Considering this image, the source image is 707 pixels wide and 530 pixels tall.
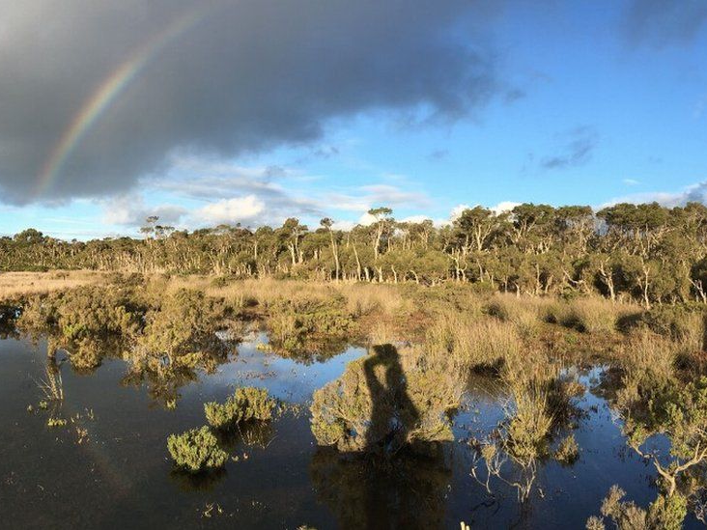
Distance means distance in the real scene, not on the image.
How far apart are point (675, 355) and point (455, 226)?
5028 centimetres

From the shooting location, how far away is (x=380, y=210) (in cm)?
5495

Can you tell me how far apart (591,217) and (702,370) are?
54945 millimetres

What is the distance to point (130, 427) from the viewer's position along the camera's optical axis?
8610mm

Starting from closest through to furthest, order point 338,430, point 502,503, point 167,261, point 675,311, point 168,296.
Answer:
1. point 502,503
2. point 338,430
3. point 675,311
4. point 168,296
5. point 167,261

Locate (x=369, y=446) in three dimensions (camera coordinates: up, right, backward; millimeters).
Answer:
(-2869, 245, -7543)

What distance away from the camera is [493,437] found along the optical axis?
8.30 m

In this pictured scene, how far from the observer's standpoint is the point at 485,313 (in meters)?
20.2

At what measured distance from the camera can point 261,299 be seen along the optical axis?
87.1ft

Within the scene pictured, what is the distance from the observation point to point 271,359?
14483 mm

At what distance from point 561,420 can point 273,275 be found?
136 feet

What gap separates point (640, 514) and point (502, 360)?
762cm

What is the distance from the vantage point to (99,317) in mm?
16730

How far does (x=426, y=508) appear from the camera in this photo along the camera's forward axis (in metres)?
6.23

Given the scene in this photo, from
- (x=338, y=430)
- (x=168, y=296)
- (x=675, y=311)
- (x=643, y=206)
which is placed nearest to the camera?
(x=338, y=430)

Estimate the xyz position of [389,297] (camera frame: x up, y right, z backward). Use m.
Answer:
(-1.69, 1.83, -24.43)

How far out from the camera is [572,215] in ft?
198

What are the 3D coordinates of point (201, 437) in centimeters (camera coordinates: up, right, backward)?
(-265, -234, -725)

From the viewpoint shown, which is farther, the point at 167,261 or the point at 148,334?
the point at 167,261

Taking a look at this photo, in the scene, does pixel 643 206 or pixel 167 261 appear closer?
pixel 643 206

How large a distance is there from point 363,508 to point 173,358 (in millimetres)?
8290

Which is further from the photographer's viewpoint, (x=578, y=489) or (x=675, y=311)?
(x=675, y=311)

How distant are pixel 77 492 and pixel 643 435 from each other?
747 centimetres
